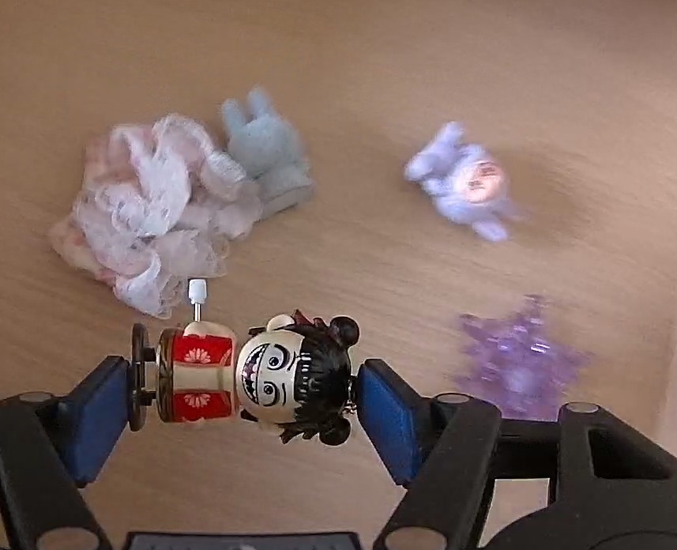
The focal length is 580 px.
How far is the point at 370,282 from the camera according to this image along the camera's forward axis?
23.9 cm

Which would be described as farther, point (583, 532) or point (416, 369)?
point (416, 369)

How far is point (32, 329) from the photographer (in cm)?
21.1

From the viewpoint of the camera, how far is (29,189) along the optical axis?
0.719 feet

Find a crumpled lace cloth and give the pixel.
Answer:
(156, 212)

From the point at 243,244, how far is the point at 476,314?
0.332 feet

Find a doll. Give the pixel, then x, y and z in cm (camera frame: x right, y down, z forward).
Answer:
(250, 382), at (-1.8, 2.3, 12.2)

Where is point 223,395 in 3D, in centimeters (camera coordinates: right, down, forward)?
(-2.4, 2.6, 12.2)

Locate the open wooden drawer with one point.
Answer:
(393, 14)

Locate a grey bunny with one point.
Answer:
(266, 148)

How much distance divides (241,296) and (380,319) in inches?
2.22

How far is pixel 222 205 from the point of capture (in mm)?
220

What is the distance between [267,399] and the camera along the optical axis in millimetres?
122

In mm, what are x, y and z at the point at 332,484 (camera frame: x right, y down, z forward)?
(0, 84, 224)

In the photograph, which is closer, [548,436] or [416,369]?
[548,436]

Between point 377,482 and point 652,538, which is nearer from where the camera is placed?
point 652,538

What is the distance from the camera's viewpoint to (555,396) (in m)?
0.24

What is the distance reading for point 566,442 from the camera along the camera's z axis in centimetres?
8.2

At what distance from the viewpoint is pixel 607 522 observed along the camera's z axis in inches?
2.41

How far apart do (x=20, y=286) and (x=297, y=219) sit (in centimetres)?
11.9

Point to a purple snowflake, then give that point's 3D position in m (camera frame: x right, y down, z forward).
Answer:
(523, 358), at (0.080, 0.036, 0.241)

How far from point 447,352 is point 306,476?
75 millimetres
